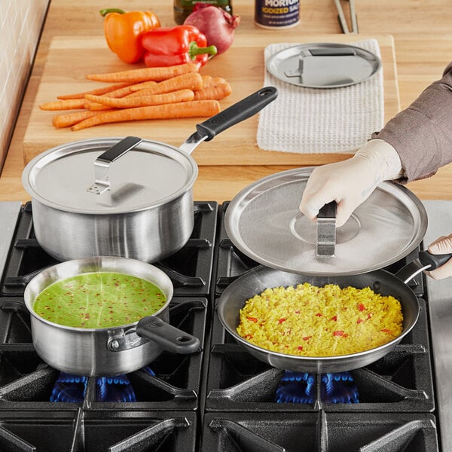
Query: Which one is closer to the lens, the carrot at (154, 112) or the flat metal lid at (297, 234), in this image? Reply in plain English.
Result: The flat metal lid is the nearer one.
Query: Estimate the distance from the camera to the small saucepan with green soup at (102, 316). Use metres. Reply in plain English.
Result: Somewhere near 1.57 m.
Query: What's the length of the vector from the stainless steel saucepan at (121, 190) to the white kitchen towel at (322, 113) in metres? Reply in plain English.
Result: 0.57 m
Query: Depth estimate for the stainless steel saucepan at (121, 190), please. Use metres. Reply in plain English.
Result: It's 1.71 m away.
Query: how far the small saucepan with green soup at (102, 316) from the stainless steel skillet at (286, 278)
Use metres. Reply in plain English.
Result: Approximately 0.26 m.
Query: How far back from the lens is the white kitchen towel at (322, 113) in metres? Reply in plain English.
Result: The white kitchen towel at (322, 113) sits about 2.18 m away.
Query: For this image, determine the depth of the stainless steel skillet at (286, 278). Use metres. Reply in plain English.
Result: I'd say 1.69 m.
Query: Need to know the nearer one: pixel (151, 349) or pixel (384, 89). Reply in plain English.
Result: Pixel (151, 349) is nearer.
